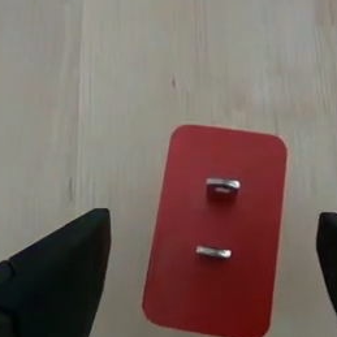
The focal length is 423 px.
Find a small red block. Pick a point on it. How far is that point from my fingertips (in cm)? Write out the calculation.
Where the fingertips would meet: at (211, 228), depth ≈ 11.0 cm
Small red block: at (216, 233), depth ≈ 9.3 cm
Forward = object depth - fingertip depth = 9.3 - 11.0 = -1.7 cm
Right of the fingertips ≈ -0.1 cm
Down from the fingertips ≈ -0.2 cm
Distance = √(forward² + right² + down²) = √((-1.7)² + (-0.1)² + (-0.2)²) = 1.7 cm
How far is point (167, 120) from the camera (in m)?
0.161
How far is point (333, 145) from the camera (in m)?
0.154
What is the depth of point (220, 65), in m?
0.165
